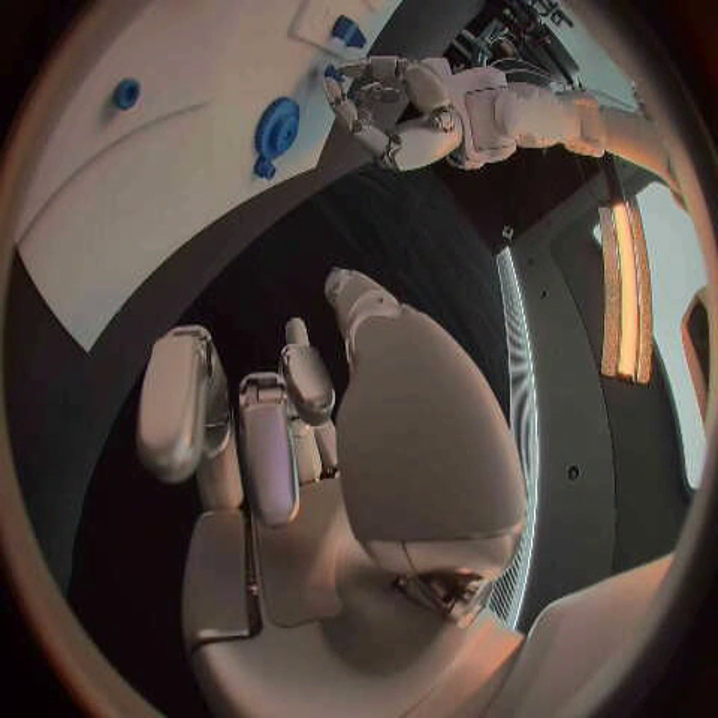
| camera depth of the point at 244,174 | 168 millimetres |
